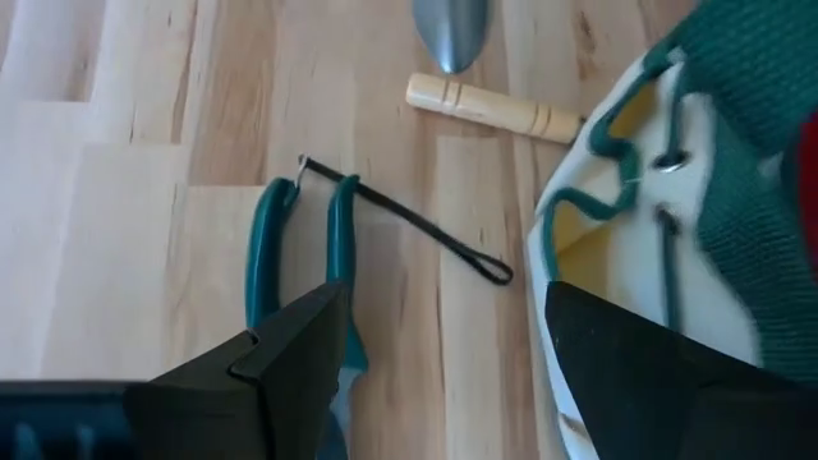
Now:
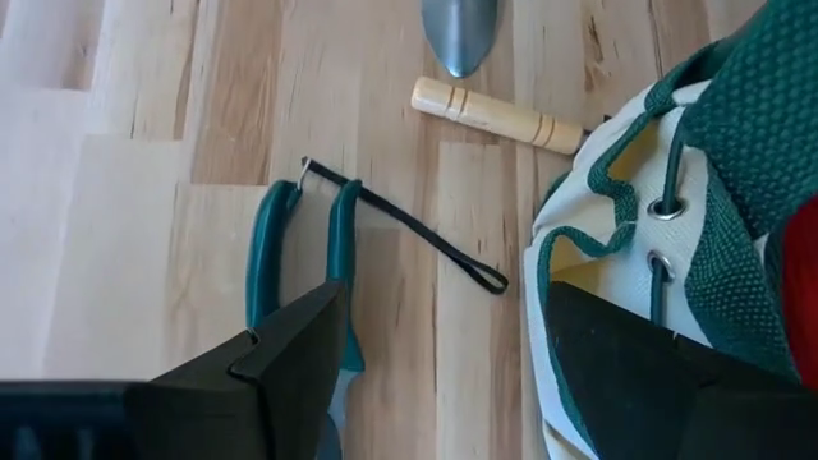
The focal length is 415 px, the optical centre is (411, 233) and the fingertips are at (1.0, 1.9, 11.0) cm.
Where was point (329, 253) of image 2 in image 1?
[328, 250]
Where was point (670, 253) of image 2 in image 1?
[678, 203]
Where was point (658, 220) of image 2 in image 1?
[663, 173]
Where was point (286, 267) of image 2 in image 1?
[285, 266]
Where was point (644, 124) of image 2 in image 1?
[643, 84]
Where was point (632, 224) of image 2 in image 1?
[636, 181]
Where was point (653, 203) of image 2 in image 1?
[657, 157]
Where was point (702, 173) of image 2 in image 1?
[703, 120]
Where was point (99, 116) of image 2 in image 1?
[98, 125]
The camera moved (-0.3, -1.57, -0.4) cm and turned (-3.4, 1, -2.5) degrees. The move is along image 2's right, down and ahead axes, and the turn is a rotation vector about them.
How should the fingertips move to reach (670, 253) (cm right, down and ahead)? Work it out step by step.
In image 1: (678, 203)
Lens distortion: small
Without the rotation = (678, 203) rotated by (3.4, -1, 2.5) degrees = (671, 190)
Parallax in y = 190 − 253 = -63 px
Pixels from centre = 190 − 233 = -43 px
Depth = (focal length × move down − pixels from centre × move ahead) / parallax = (415 × (-1.57) − (-43) × (-0.4)) / (-63) = (-651.55 − 17.2) / (-63) = -668.75 / (-63) = 10.6 cm
Right of the camera = (x − centre x) × depth / focal length = (670 − 411) × 10.6 / 415 = 6.6 cm
Down from the camera = (y − centre y) × depth / focal length = (253 − 233) × 10.6 / 415 = 0.5 cm
Offset = (right, down, depth) − fingertips = (6.6, 0.5, 10.6) − (1.0, 1.9, 11.0) = (5.6, -1.4, -0.4) cm
If I closed now, would that point be between the fingertips? no
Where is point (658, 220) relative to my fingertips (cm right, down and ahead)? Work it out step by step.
In image 1: (663, 173)
Lens distortion: small
Without the rotation = (663, 173) rotated by (3.4, -1, 2.5) degrees = (658, 159)
Parallax in y = 159 − 220 = -61 px
Pixels from centre = 159 − 233 = -74 px
Depth = (focal length × move down − pixels from centre × move ahead) / parallax = (415 × (-1.57) − (-74) × (-0.4)) / (-61) = (-651.55 − 29.6) / (-61) = -681.15 / (-61) = 11.2 cm
Right of the camera = (x − centre x) × depth / focal length = (658 − 411) × 11.2 / 415 = 6.7 cm
Down from the camera = (y − centre y) × depth / focal length = (220 − 233) × 11.2 / 415 = -0.4 cm
Offset = (right, down, depth) − fingertips = (6.7, -0.4, 11.2) − (1.0, 1.9, 11.0) = (5.7, -2.3, 0.2) cm
If I closed now, would that point be between the fingertips? no
